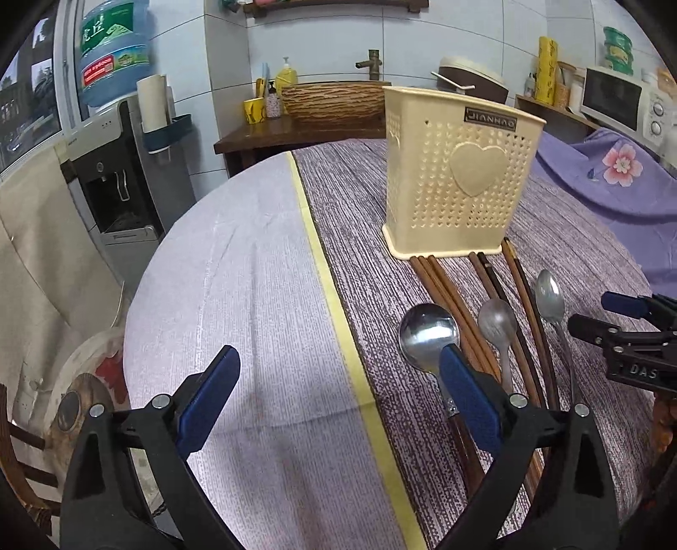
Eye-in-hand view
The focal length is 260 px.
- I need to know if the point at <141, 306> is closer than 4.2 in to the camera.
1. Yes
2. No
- 2. No
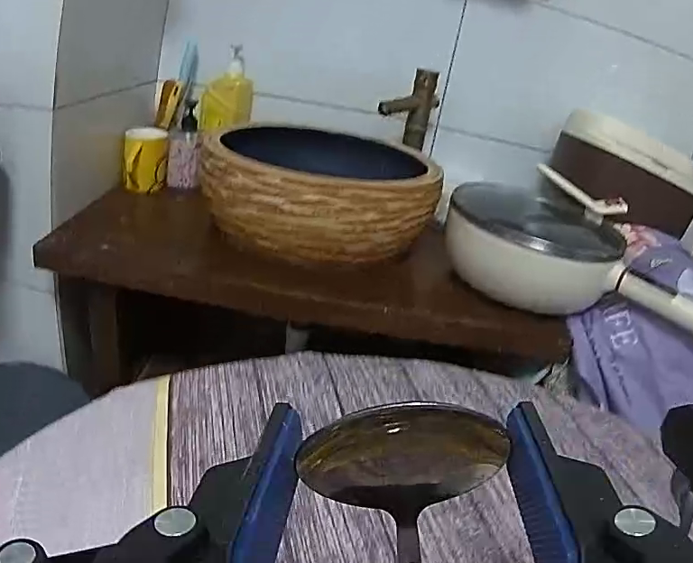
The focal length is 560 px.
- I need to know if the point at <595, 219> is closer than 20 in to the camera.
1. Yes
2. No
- 2. No
